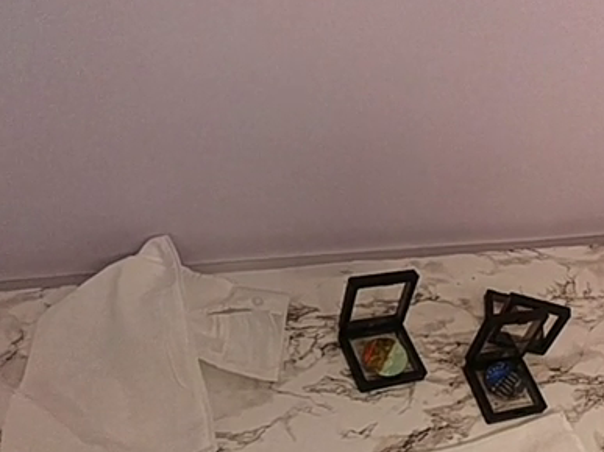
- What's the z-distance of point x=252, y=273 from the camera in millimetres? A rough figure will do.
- ~581 millimetres
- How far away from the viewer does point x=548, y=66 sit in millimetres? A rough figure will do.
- ~520 millimetres
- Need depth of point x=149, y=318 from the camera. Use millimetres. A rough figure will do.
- ~471 millimetres
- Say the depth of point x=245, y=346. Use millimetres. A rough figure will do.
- ~488 millimetres
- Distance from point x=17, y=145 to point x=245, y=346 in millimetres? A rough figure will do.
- ~292 millimetres
